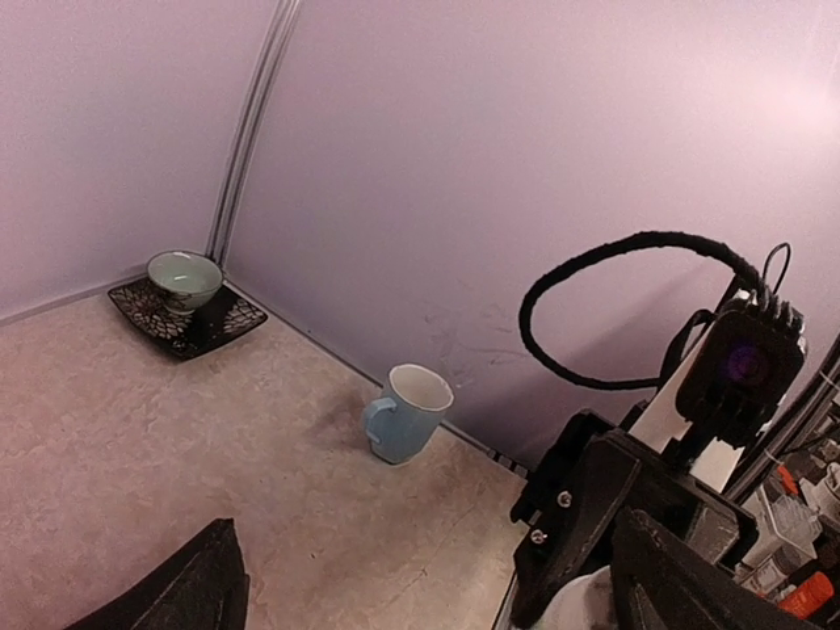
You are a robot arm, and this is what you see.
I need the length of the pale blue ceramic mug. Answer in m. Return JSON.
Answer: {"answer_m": 0.129}
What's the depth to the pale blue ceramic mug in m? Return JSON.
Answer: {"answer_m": 0.520}
